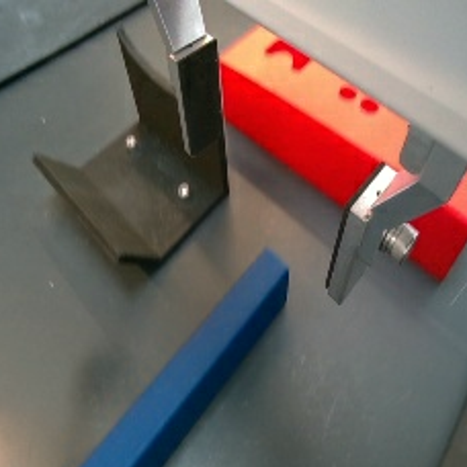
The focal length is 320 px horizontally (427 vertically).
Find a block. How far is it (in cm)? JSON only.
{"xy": [130, 457], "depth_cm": 16.1}
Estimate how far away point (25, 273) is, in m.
0.252
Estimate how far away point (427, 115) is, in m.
0.065
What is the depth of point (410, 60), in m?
0.064
